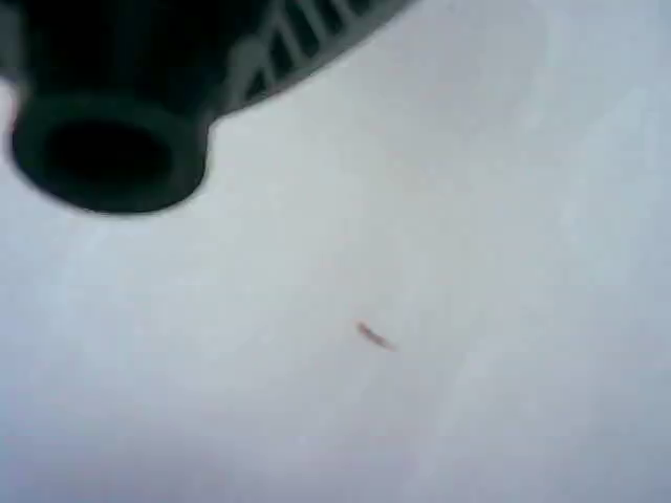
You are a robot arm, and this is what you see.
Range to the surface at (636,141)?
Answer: 19 centimetres
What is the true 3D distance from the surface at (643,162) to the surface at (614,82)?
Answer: 4 centimetres
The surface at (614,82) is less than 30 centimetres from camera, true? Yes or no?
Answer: Yes
